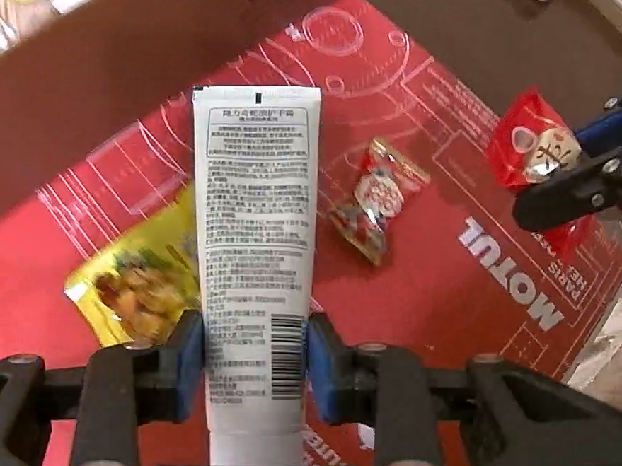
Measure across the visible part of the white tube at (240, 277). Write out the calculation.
True span ≈ 3.3 cm
Endpoints: (200, 277), (311, 277)
Span in the image = 311 - 200 = 111 px
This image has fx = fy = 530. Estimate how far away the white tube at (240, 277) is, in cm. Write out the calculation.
Depth = focal length · true span / span in the image = 530 · 3.3 / 111 = 15.8 cm
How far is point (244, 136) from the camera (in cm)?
17.0
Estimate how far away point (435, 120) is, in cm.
33.6
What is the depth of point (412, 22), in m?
1.281
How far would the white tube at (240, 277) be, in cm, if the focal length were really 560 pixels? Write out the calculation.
Depth = focal length · true span / span in the image = 560 · 3.3 / 111 = 16.6 cm
